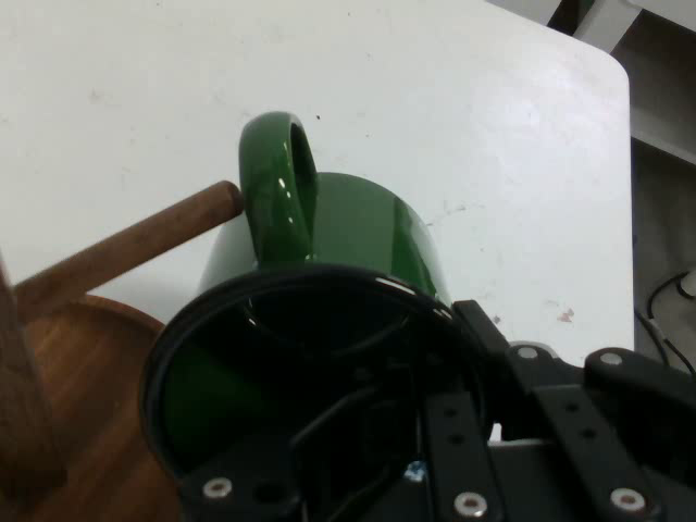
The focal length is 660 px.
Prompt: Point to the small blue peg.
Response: Not found.

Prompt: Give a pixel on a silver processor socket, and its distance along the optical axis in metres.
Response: No silver processor socket visible.

